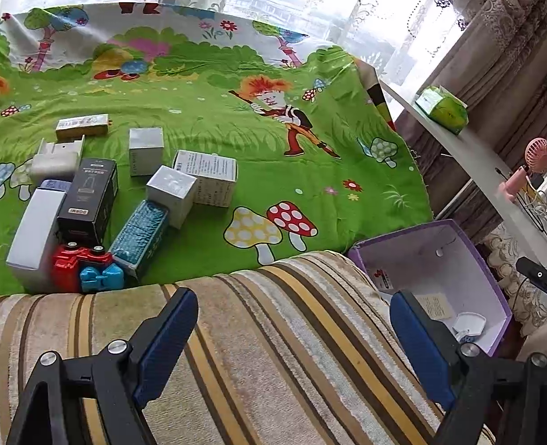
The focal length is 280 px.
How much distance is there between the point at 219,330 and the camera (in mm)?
149

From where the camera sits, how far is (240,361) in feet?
0.436

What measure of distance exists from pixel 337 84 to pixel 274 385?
571 mm

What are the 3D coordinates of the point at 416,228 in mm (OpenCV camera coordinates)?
(230, 11, 402)

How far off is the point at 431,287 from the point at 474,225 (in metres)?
1.146

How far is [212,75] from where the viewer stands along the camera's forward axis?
0.502 m

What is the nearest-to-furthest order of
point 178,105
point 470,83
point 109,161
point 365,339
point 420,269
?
point 365,339, point 109,161, point 178,105, point 420,269, point 470,83

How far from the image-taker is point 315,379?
0.132 m

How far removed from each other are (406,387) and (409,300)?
96 mm

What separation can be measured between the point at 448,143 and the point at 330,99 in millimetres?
302

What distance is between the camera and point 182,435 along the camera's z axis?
0.090m

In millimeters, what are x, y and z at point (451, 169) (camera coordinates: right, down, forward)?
(868, -258, 1131)

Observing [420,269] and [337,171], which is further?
[420,269]

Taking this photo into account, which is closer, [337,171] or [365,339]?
[365,339]

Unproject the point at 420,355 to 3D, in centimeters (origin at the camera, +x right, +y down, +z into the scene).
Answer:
(4.9, 4.6, 7.6)

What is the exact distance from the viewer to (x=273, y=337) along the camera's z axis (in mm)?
151

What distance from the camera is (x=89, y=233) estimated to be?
0.201m

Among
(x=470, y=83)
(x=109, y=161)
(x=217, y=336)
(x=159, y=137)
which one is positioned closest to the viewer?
(x=217, y=336)

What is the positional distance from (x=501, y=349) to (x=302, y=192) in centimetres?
172.1

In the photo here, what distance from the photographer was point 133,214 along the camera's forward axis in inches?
8.99

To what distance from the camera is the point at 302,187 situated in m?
0.376

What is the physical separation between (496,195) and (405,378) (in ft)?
1.698

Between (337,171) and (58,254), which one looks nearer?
(58,254)
